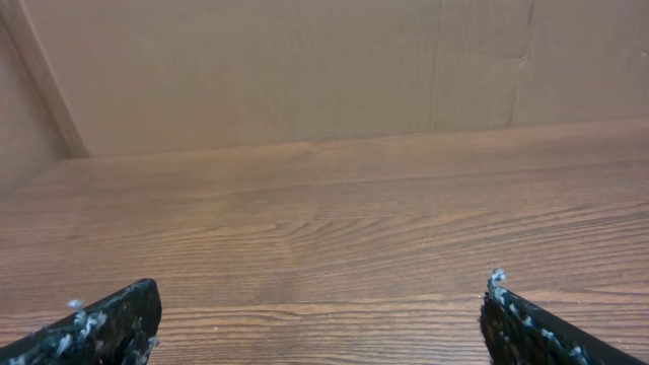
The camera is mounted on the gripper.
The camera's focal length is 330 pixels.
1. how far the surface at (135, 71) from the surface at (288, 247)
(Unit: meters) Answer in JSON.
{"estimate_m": 0.450}
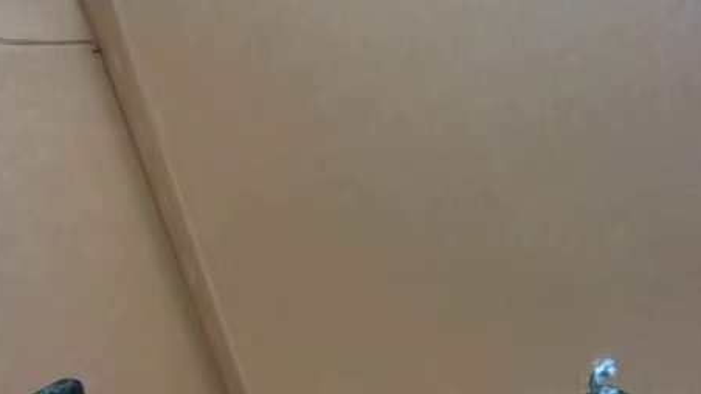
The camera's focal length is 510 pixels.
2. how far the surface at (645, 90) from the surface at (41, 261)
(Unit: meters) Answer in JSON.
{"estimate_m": 0.710}
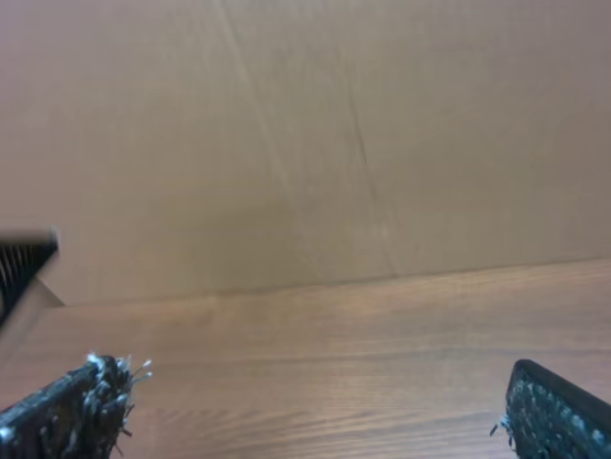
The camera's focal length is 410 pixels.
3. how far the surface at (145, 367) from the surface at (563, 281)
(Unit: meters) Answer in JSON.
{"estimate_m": 0.760}
